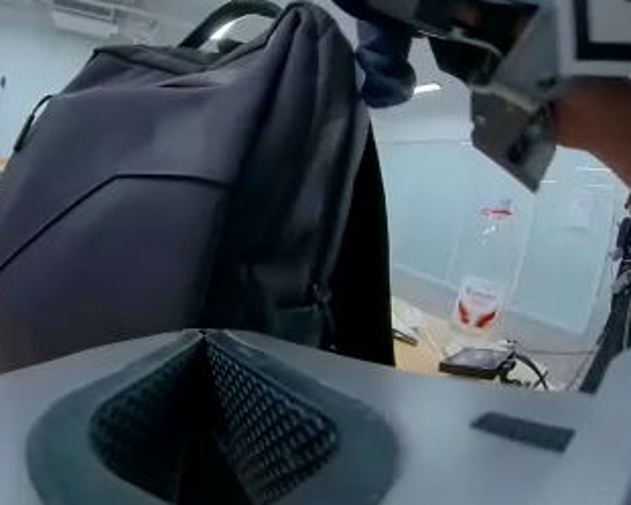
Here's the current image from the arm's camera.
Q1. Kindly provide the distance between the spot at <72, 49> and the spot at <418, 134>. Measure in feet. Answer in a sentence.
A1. The spot at <72, 49> and the spot at <418, 134> sit about 20.1 ft from each other.

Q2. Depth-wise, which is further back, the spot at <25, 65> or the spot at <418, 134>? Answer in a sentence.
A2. Of the spot at <25, 65> and the spot at <418, 134>, the more distant from the viewpoint is the spot at <418, 134>.

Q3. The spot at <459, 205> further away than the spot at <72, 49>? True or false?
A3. true

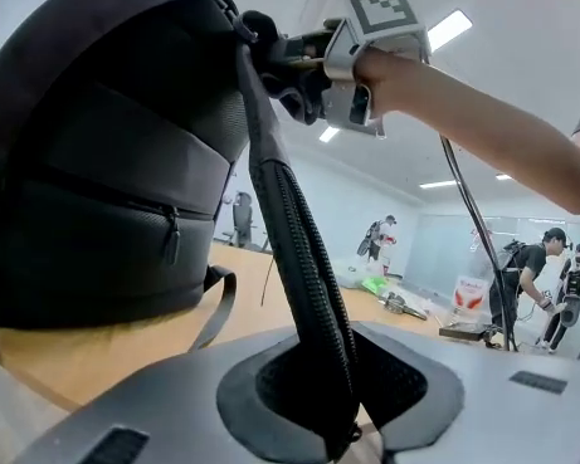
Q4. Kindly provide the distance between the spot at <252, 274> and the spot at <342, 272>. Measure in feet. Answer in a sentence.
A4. The spot at <252, 274> and the spot at <342, 272> sit about 1.0 ft from each other.

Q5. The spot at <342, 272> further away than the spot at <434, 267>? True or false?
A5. false

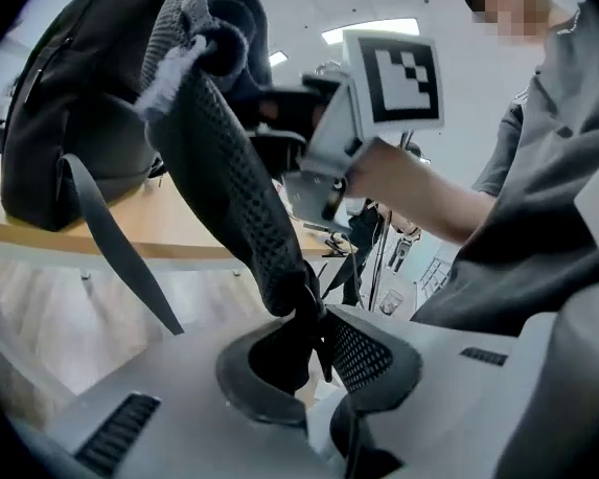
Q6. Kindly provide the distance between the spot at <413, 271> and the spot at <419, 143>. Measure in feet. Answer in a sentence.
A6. The spot at <413, 271> and the spot at <419, 143> sit about 12.2 ft from each other.

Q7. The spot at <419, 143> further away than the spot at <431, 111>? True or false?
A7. true

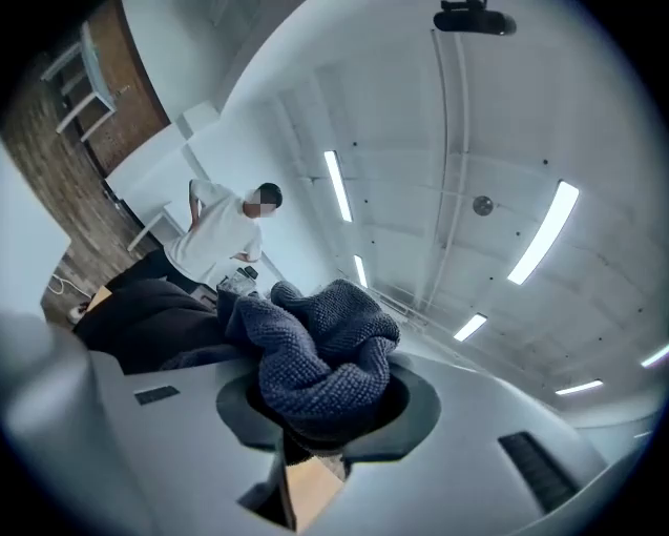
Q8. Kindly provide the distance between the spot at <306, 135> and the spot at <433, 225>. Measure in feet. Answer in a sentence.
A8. The spot at <306, 135> and the spot at <433, 225> sit about 9.2 ft from each other.

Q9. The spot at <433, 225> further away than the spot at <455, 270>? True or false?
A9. false

